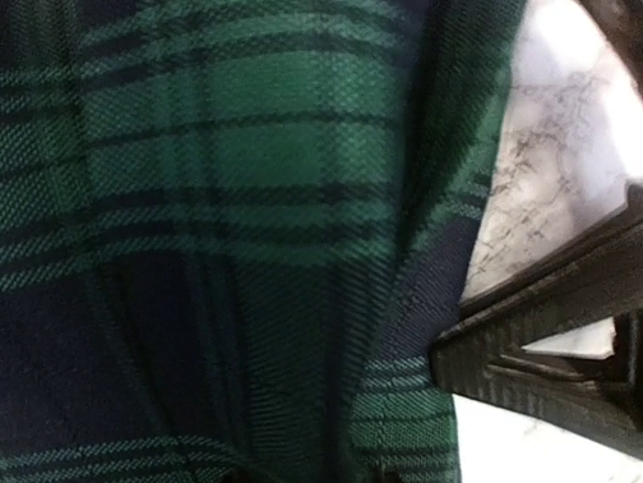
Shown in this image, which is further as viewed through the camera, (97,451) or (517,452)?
(517,452)

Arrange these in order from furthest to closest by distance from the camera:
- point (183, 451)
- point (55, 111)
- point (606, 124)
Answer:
point (606, 124), point (183, 451), point (55, 111)

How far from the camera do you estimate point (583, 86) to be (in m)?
0.130

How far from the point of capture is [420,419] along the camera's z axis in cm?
10.9

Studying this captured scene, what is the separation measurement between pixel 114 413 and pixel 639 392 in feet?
0.428

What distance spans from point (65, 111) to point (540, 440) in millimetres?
187

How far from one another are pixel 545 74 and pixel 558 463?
0.155 meters

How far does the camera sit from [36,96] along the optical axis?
0.225 feet

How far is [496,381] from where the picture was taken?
0.339ft

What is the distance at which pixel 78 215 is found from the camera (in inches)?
3.04

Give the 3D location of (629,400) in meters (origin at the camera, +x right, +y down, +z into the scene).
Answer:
(0.083, 0.041, 0.089)

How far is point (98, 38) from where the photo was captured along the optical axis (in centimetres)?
6.5

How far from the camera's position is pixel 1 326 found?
2.86 inches

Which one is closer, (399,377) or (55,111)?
(55,111)

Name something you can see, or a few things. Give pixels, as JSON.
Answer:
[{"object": "dark green-and-navy plaid garment", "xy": [211, 211]}]

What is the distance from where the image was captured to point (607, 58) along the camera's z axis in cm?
13.2

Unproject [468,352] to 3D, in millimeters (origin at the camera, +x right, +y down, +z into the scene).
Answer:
(38, 28, 105)

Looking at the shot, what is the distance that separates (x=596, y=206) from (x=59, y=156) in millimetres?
165
